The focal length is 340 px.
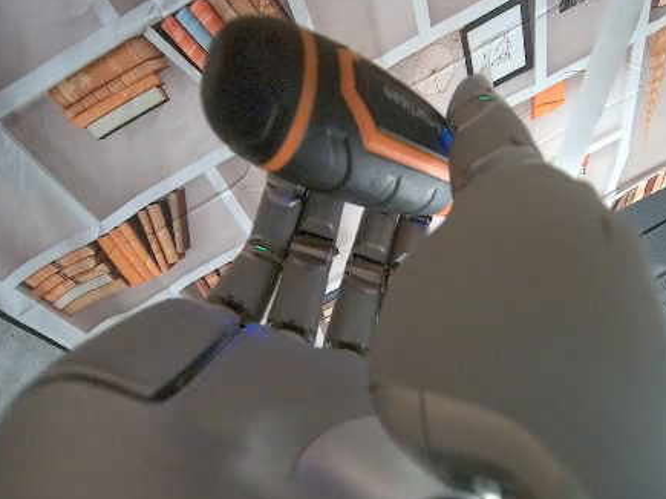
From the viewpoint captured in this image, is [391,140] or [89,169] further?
[89,169]

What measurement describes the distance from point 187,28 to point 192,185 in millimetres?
177

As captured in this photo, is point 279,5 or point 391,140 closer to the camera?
point 391,140

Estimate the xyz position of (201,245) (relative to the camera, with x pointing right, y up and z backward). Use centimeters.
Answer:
(-20.6, 0.4, -54.8)

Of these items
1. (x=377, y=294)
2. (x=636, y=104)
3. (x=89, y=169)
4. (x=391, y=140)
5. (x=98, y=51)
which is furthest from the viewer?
(x=636, y=104)

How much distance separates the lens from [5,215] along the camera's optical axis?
0.46 meters

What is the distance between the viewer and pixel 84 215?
0.48 m

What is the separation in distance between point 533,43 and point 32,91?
25.25 inches

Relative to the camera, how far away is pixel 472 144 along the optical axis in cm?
9.1

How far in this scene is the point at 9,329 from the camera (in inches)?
25.25

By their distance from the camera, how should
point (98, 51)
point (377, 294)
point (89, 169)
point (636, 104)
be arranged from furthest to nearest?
1. point (636, 104)
2. point (89, 169)
3. point (98, 51)
4. point (377, 294)

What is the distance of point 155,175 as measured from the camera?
1.561 feet

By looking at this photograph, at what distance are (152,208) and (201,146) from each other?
113 mm

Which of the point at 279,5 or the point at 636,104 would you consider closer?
the point at 279,5

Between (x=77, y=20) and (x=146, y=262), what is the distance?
28.8cm

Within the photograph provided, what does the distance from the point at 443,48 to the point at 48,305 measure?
2.228ft

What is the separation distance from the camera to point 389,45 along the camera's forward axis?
0.46m

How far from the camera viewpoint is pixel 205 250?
1.816 ft

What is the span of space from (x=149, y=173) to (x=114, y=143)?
4.9cm

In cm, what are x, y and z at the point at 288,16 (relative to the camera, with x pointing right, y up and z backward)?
(-5.1, 25.4, -41.6)

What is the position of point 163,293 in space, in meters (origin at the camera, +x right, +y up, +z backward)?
(-0.279, -0.068, -0.575)

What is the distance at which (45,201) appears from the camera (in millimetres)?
460

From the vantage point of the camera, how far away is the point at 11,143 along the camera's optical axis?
420mm
